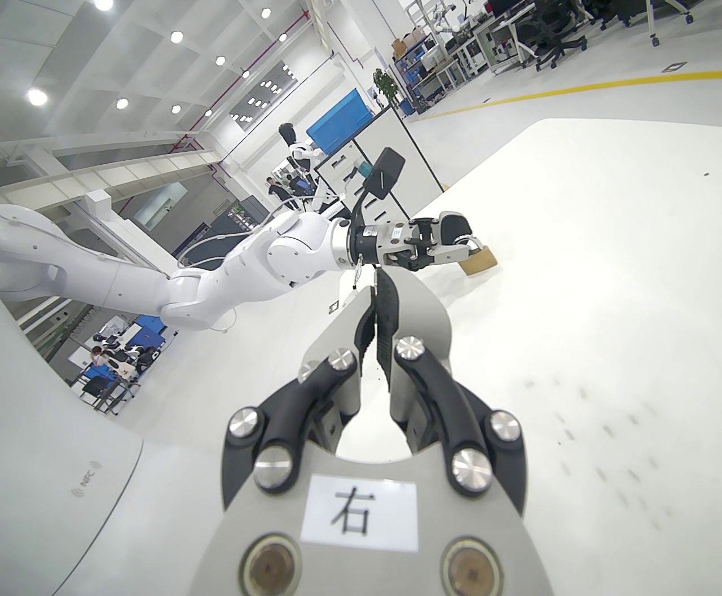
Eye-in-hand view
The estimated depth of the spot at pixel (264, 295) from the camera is 17.8 inches.
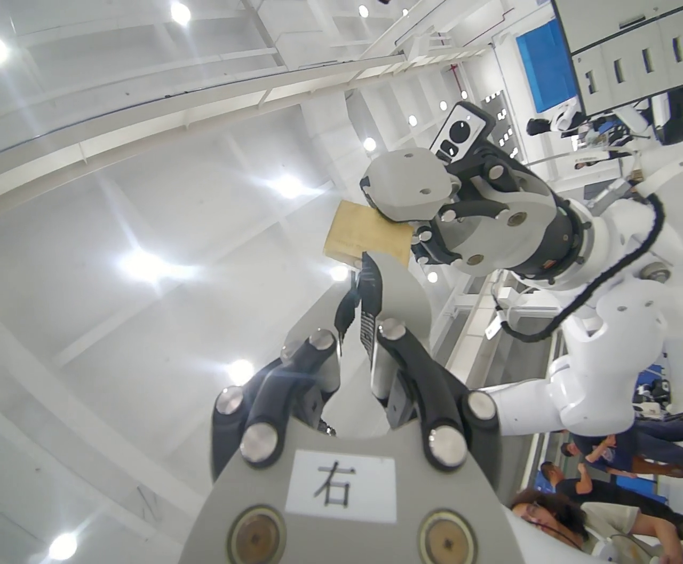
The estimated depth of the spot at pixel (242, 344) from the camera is 118.5 inches.
